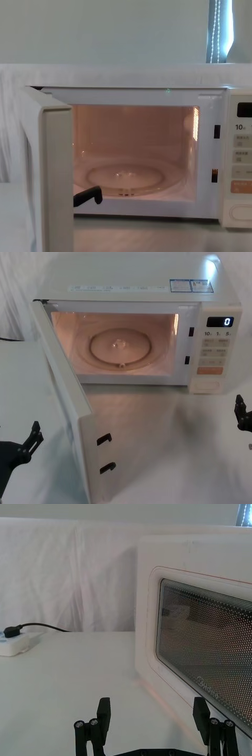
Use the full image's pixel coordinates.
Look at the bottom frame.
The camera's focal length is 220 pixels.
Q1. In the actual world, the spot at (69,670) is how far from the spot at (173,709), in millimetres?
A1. 223 mm

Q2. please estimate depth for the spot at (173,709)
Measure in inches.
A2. 12.7 in

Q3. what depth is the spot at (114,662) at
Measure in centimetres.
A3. 47.0 cm

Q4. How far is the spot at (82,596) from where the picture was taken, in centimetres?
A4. 65.9 cm

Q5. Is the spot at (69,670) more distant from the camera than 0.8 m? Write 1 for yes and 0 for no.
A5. 0

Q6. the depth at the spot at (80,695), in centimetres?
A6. 36.6 cm

